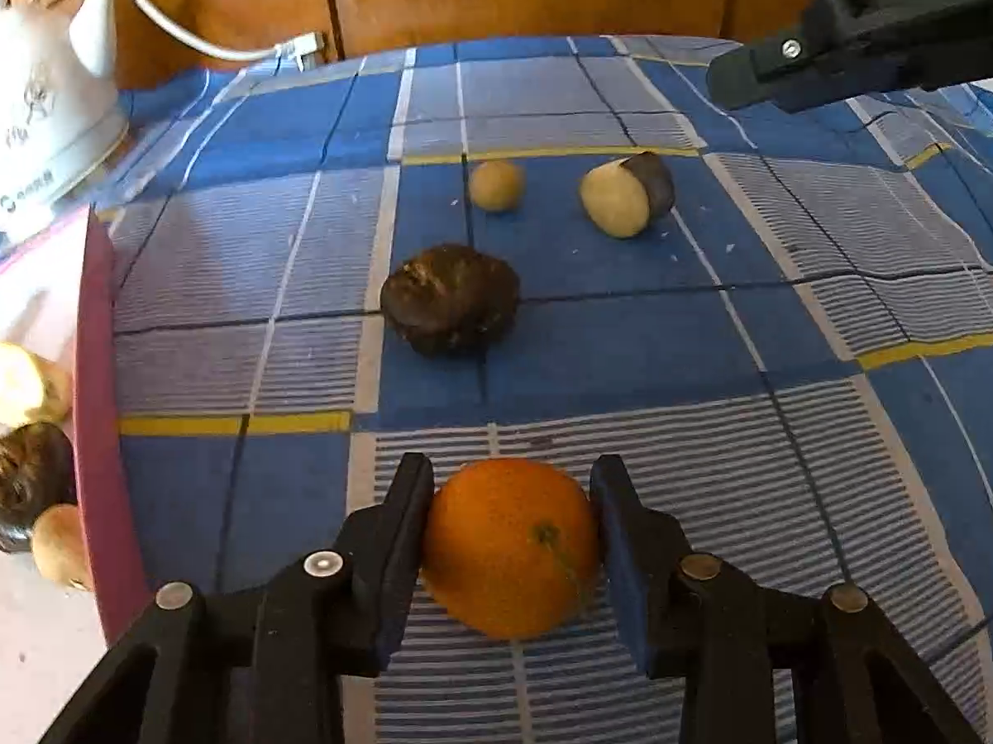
Question: Disregarding distance from the camera, which is smaller: the dark wrinkled fruit located at 451,301 or the small tan round fruit located at 497,182?
Answer: the small tan round fruit

Question: Vertical direction only, in the image: which way is the small tan round fruit located at 497,182 from the dark wrinkled fruit located at 451,301, up or down?
Answer: up

